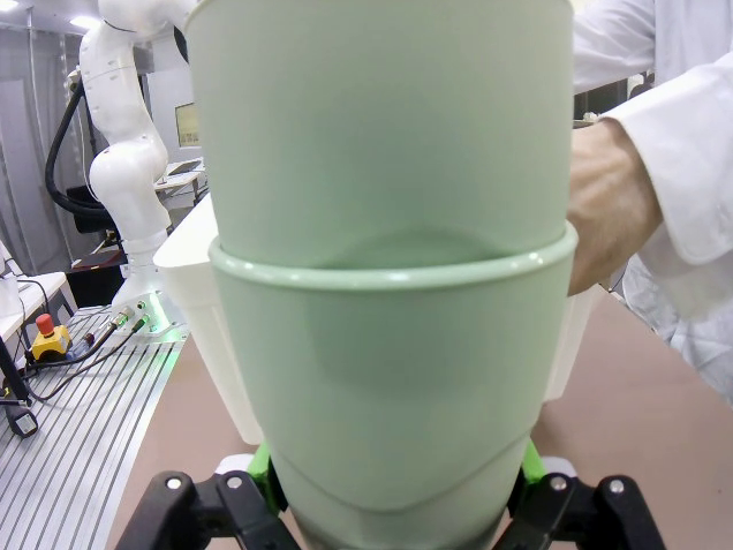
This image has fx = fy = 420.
depth reading for the point at 489,492: 3.2 in.
depth reading for the point at 179,217: 92.7 in.
depth reading for the point at 37,144: 119.0 in.
depth reading for the point at 145,147: 27.1 in.
depth reading for the point at 224,452: 13.3 in.
depth reading for the point at 129,242: 28.9 in.
measured depth of the point at 565,420: 13.3 in.
